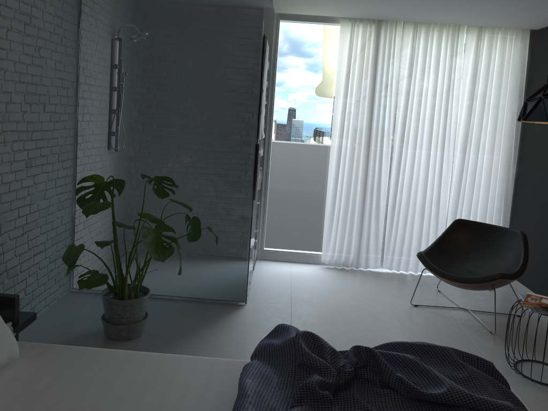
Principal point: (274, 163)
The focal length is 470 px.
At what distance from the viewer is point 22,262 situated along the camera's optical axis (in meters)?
3.03

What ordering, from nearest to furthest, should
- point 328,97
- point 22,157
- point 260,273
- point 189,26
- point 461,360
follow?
1. point 461,360
2. point 22,157
3. point 189,26
4. point 260,273
5. point 328,97

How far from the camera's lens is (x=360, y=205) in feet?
15.7

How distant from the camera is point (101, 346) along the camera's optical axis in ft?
9.61

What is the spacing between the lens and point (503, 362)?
3.09 meters

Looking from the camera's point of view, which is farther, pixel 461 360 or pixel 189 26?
pixel 189 26

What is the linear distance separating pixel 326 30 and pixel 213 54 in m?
1.61

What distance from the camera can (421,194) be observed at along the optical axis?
475 centimetres

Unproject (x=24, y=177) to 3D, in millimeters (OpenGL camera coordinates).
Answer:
(-1570, -89, -2973)

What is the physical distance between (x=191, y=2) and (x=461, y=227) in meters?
2.99

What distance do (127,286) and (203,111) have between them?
1374 mm

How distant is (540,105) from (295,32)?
260 cm

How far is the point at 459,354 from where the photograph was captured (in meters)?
1.82

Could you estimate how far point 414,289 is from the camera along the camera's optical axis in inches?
172

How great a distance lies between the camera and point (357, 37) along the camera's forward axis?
4594 mm

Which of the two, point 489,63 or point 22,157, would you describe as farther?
point 489,63

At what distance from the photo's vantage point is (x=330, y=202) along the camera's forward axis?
15.7 feet

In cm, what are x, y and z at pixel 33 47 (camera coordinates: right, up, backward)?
(-151, 73, -297)

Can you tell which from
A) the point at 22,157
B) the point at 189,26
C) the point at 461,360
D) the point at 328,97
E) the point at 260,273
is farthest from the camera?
the point at 328,97

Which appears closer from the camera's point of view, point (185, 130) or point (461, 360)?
point (461, 360)

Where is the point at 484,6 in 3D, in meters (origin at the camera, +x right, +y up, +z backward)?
(1.68, 1.25, -3.77)

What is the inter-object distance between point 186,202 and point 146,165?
16.4 inches

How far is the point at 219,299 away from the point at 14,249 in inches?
60.2
